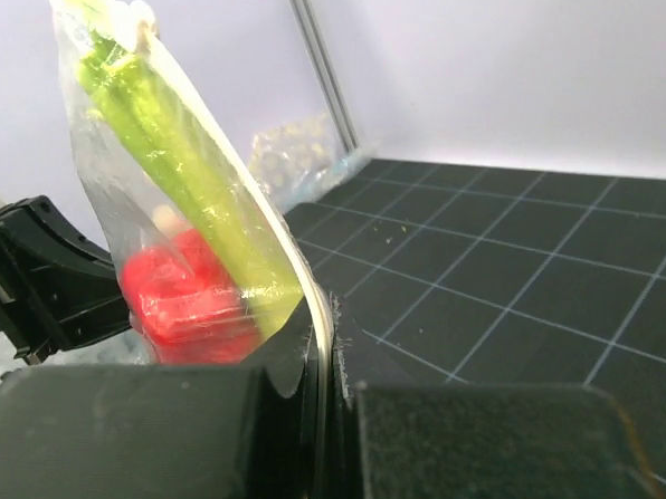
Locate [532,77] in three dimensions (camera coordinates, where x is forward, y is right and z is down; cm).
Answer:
(64.7, 29.5, -25.5)

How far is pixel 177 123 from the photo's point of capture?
0.155m

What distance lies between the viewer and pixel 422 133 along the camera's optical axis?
2.855ft

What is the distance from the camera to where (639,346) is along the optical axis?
39.8 cm

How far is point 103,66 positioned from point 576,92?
2.115 feet

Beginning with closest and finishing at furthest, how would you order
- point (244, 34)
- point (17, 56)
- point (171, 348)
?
point (171, 348) < point (17, 56) < point (244, 34)

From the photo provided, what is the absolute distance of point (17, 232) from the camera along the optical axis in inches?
10.24

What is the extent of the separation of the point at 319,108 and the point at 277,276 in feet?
2.870

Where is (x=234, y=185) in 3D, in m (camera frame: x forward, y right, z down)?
(0.159, -0.036, -0.023)

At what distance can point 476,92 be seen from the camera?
730 mm

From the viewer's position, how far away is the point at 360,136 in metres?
1.013

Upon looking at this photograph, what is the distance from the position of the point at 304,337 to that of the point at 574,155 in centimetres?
69.8

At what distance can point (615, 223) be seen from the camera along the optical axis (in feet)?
1.775

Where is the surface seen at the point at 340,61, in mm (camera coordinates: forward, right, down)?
(928, 15, -397)

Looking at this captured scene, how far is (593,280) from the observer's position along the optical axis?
0.481 meters

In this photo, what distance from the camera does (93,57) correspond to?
153 mm

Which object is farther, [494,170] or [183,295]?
[494,170]

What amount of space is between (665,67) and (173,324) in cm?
63.0

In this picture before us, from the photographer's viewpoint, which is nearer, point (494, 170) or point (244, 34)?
point (494, 170)

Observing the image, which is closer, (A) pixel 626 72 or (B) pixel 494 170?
(A) pixel 626 72

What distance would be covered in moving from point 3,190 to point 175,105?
668 mm

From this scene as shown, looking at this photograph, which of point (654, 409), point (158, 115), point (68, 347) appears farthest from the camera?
point (654, 409)

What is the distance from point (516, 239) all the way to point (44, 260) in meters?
0.531
